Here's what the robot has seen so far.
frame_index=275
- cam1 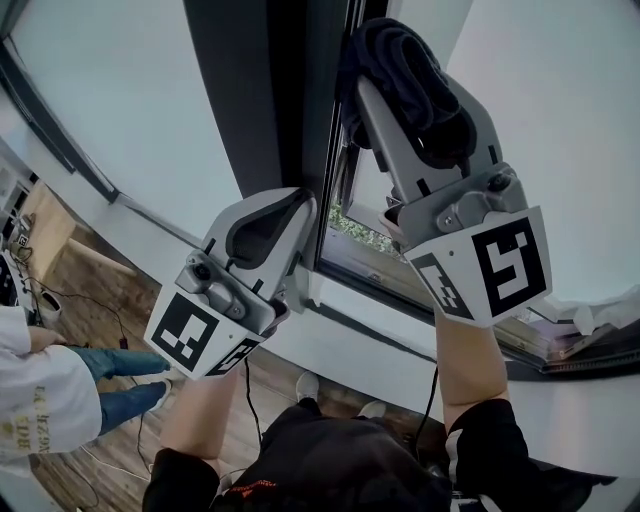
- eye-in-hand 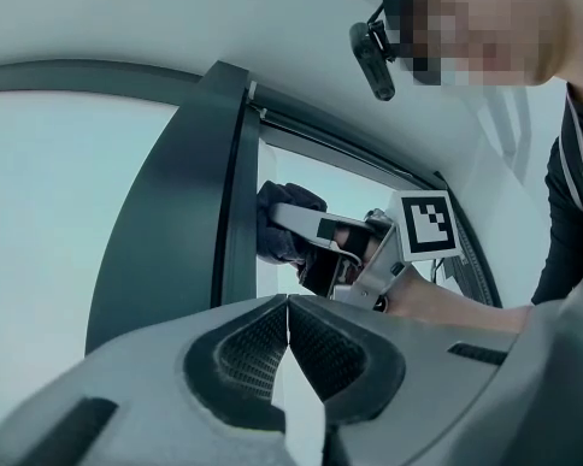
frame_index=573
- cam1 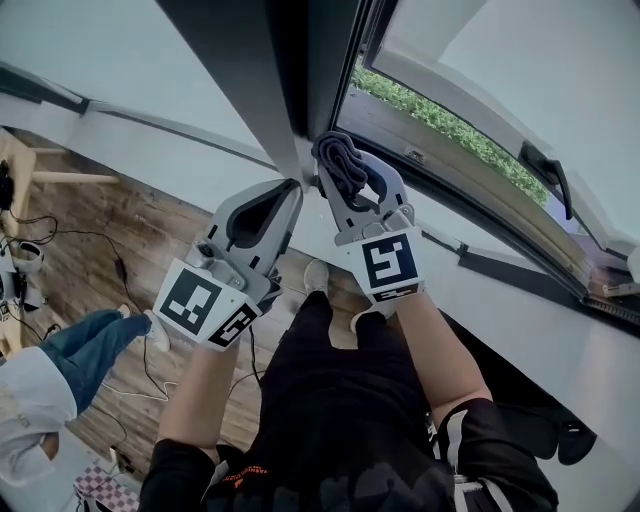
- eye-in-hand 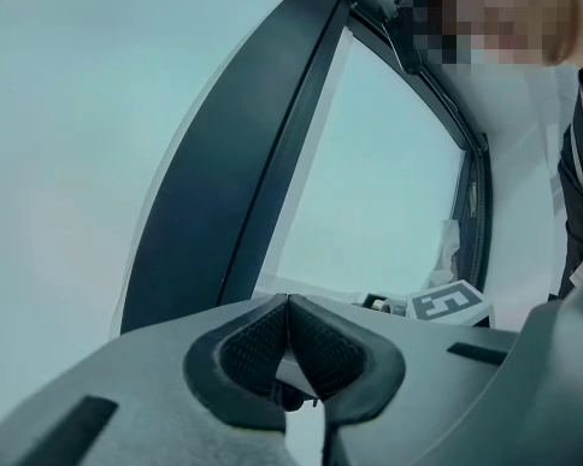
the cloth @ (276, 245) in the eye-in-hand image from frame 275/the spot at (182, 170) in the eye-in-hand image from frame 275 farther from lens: The cloth @ (276, 245) in the eye-in-hand image from frame 275.
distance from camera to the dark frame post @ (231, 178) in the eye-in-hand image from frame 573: 0.156 meters.
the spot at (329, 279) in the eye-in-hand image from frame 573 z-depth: 0.470 meters.
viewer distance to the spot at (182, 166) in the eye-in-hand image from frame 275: 0.143 meters.
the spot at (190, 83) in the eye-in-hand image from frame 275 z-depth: 0.277 meters.
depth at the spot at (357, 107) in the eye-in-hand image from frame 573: 0.392 meters.
